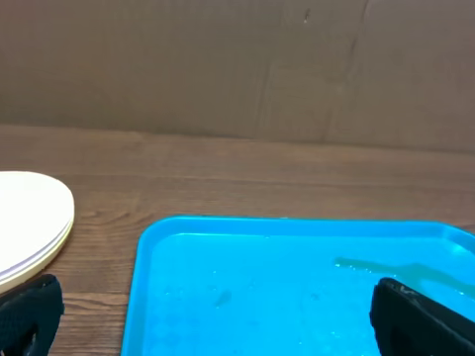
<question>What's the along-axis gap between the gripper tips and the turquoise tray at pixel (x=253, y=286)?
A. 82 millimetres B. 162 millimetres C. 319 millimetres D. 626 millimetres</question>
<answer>B.</answer>
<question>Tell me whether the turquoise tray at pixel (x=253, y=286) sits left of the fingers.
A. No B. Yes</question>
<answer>A.</answer>
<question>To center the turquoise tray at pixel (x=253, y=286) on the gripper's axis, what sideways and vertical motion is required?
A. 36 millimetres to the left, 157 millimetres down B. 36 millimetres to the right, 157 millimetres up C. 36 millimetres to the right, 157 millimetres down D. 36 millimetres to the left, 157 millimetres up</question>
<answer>C.</answer>
